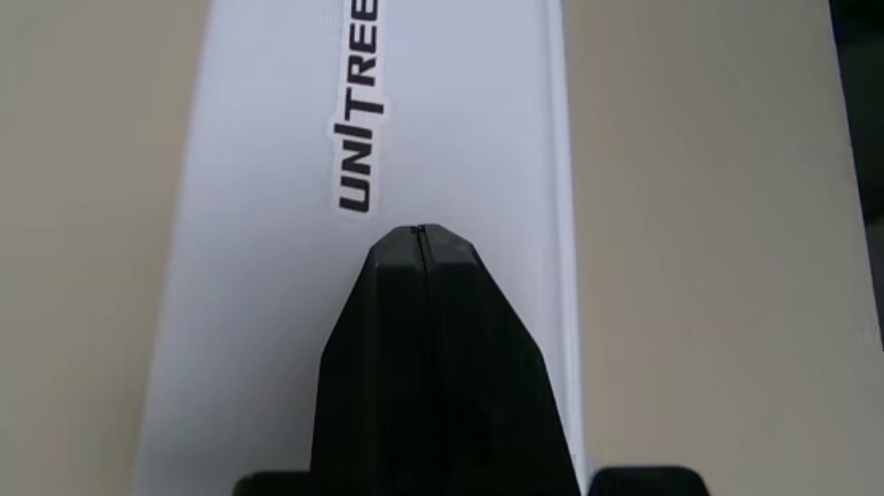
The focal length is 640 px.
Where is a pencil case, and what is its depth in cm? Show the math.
Pixel: (387, 31)
Edges: (175, 223), (571, 223)
Apparent span = 571 − 175 = 396 px
Physical span ≈ 9.2 cm
Distance from the camera = focal length × physical span ÷ apparent span = 640 × 9.2 ÷ 396 = 14.9 cm
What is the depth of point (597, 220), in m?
0.15
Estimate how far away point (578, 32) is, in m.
0.17
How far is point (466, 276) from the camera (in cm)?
8.9
